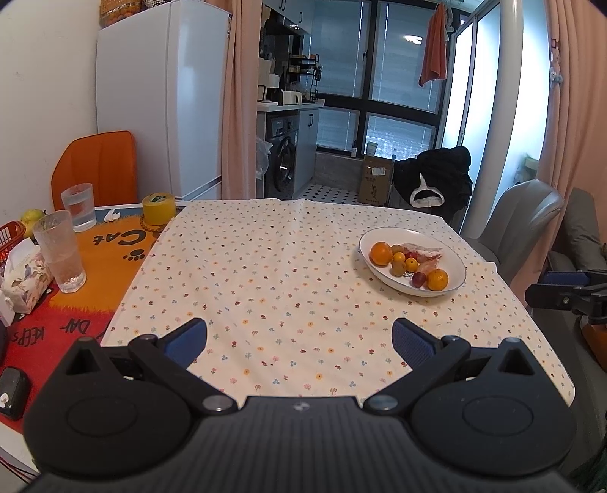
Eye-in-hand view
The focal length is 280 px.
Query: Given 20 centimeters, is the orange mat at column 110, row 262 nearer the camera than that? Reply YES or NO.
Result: NO
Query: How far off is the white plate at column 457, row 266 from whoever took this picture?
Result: ~47 centimeters
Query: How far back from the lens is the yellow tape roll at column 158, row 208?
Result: ~56 centimeters
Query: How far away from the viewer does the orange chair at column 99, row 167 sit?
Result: ~93 centimeters
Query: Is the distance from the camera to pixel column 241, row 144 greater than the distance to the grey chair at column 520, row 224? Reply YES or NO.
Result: YES
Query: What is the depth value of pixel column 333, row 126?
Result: ~284 centimeters
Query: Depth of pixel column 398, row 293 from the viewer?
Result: ~44 centimeters
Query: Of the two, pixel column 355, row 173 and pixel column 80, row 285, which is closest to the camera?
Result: pixel column 80, row 285
